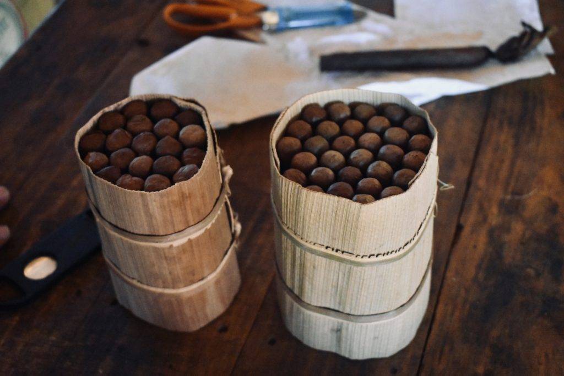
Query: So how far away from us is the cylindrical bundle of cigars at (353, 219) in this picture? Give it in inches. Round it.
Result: Looks like 22 inches.
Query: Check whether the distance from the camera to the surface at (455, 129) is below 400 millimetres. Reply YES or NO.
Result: NO
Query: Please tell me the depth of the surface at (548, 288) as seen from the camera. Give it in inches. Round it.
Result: Depth: 26 inches.
